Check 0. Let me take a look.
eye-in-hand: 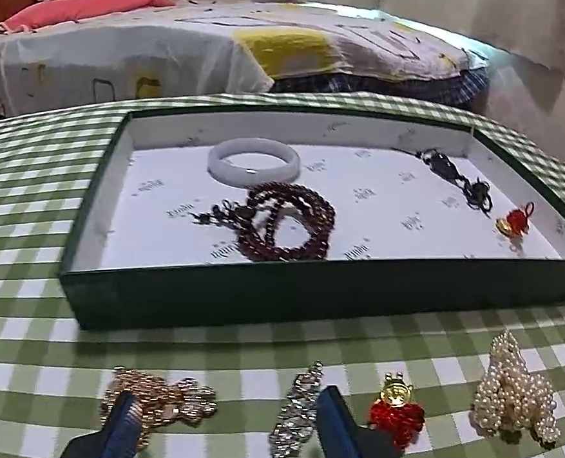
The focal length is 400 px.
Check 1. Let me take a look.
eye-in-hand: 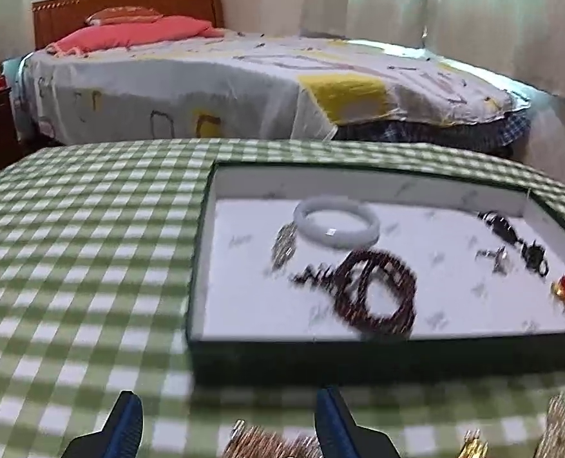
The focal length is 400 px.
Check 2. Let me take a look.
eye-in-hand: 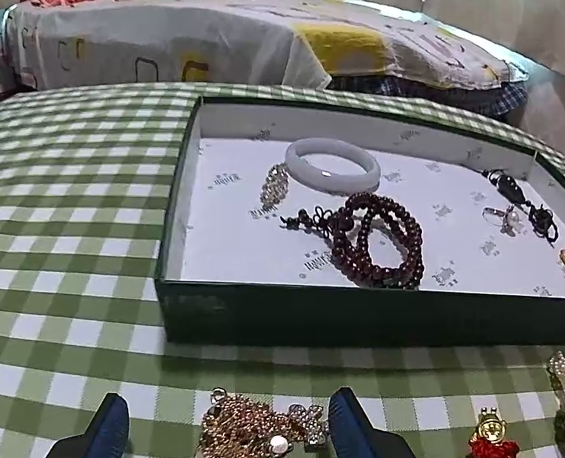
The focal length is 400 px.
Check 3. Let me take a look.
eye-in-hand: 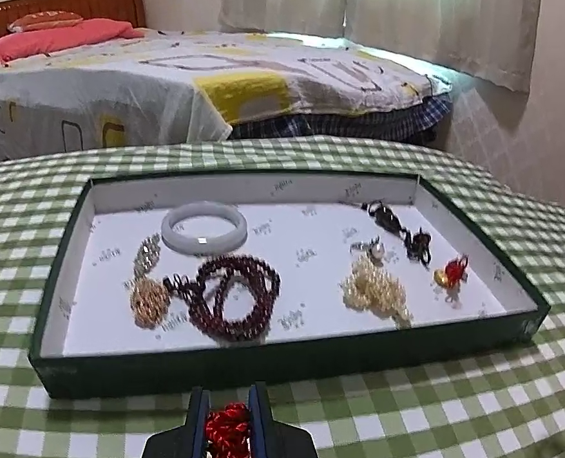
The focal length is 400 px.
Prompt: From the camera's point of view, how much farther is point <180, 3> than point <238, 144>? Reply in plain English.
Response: With point <238, 144> set to zero depth, point <180, 3> sits at 1.757 m.

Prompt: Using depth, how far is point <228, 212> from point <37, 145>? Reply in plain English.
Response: The distance separating point <228, 212> and point <37, 145> is roughly 0.901 m.

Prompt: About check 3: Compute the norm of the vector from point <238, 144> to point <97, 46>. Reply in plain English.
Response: The Euclidean distance from point <238, 144> to point <97, 46> measures 1.580 m.

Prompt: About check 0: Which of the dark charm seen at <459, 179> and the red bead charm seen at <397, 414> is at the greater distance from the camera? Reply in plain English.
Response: Between the dark charm seen at <459, 179> and the red bead charm seen at <397, 414>, the object deeper in the scene is the dark charm.

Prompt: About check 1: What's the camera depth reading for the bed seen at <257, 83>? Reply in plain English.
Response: The depth of the bed seen at <257, 83> is 0.647 m.

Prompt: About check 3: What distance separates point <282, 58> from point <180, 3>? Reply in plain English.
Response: As the crow flies, point <282, 58> to point <180, 3> is 1.766 m.

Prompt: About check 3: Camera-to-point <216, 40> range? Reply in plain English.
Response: The depth of point <216, 40> is 1.552 m.

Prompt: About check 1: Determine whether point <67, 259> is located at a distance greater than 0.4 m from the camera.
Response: no

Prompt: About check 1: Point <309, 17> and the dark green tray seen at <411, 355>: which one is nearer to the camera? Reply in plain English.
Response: Of point <309, 17> and the dark green tray seen at <411, 355>, nearest the camera position is the dark green tray seen at <411, 355>.

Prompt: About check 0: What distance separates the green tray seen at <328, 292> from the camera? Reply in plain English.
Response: Measured from the camera, the green tray seen at <328, 292> is 0.167 m away.

